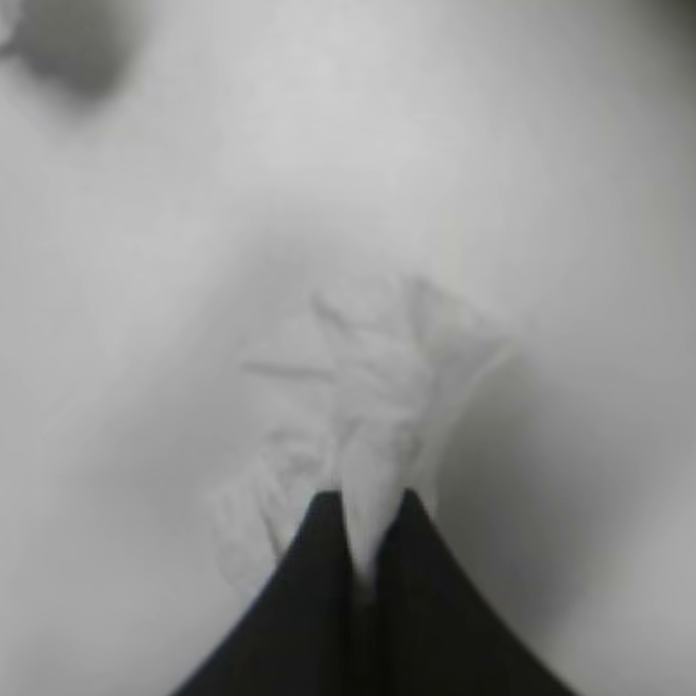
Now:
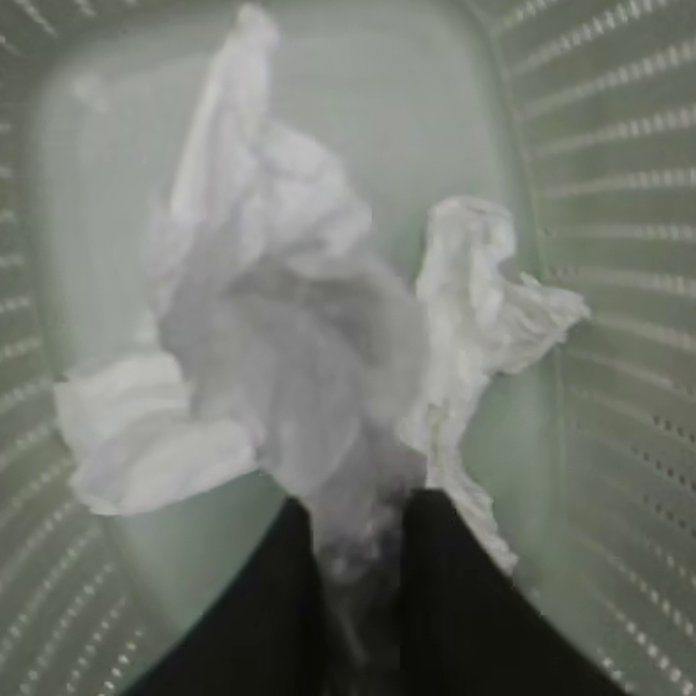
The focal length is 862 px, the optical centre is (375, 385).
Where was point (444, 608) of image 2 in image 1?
on the gripper
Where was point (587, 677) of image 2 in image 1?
on the gripper
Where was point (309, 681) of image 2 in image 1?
on the gripper
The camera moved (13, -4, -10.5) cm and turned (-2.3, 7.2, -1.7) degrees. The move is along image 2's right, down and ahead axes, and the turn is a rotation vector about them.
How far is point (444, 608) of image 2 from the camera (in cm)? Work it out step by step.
Same point in image 1: it moves with the camera, so can't triangulate
Estimated depth ≈ 8.8 cm
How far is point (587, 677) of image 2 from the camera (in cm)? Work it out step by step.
Same point in image 1: it moves with the camera, so can't triangulate
Estimated depth ≈ 7.6 cm
